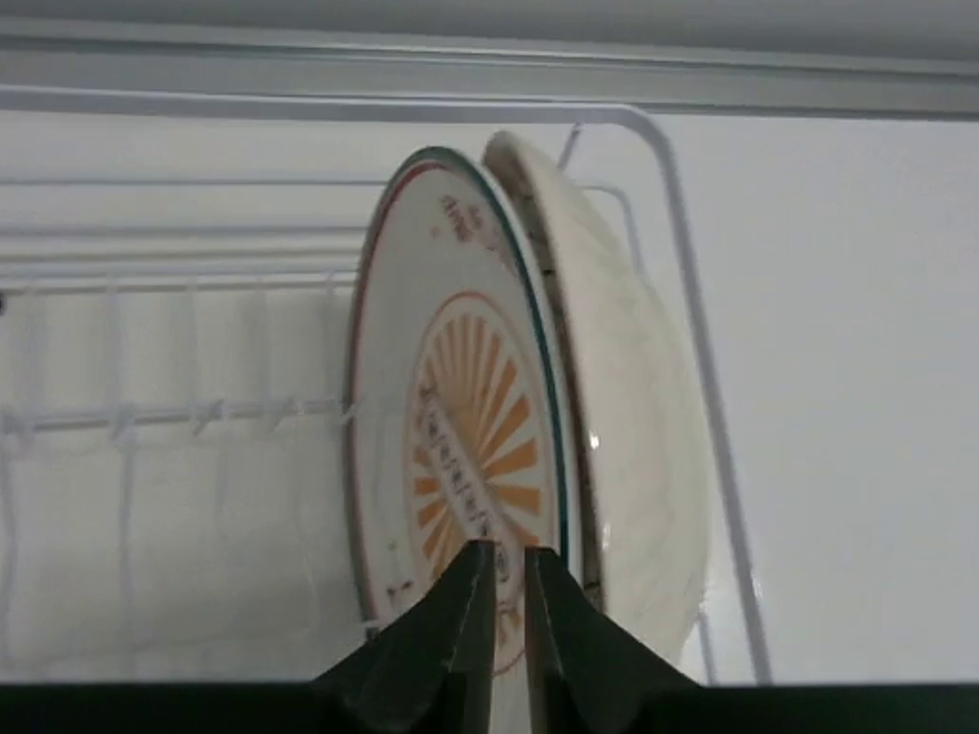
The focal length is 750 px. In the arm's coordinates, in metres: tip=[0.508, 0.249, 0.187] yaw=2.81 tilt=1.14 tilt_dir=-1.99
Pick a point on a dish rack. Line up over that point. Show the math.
Dish rack: pixel (118, 417)
Going straight down, the gripper lands at: (424, 621)
Gap right in the image: about -0.136 m
Gap up in the image: about 0.084 m
Image right, in the arm's axes = (cos(yaw), sin(yaw)) = (cos(2.81), sin(2.81)) = (-0.946, 0.326)
Image up, in the arm's axes = (-sin(yaw), cos(yaw)) = (-0.326, -0.946)
Move = gap right * image right + gap up * image up = -0.136 * (-0.946, 0.326) + 0.084 * (-0.326, -0.946) = (0.101, -0.124) m
New position = tip + move = (0.508, 0.249) + (0.101, -0.124) = (0.609, 0.125) m
Length of the move = sqrt(0.101^2 + (-0.124)^2) = 0.160 m
Lined up to begin with (within 0.02 m)? 0.160 >= 0.02, so no
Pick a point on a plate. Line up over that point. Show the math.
Plate: pixel (635, 392)
Going straight down, the gripper lands at: (424, 621)
Gap right in the image: about 0.026 m
Gap up in the image: about 0.033 m
Image right, in the arm's axes = (cos(yaw), sin(yaw)) = (cos(2.81), sin(2.81)) = (-0.946, 0.326)
Image up, in the arm's axes = (-sin(yaw), cos(yaw)) = (-0.326, -0.946)
Move = gap right * image right + gap up * image up = 0.026 * (-0.946, 0.326) + 0.033 * (-0.326, -0.946) = (-0.035, -0.023) m
New position = tip + move = (0.508, 0.249) + (-0.035, -0.023) = (0.473, 0.226) m
Length of the move = sqrt((-0.035)^2 + (-0.023)^2) = 0.042 m
Lined up to begin with (within 0.02 m)? 0.042 >= 0.02, so no
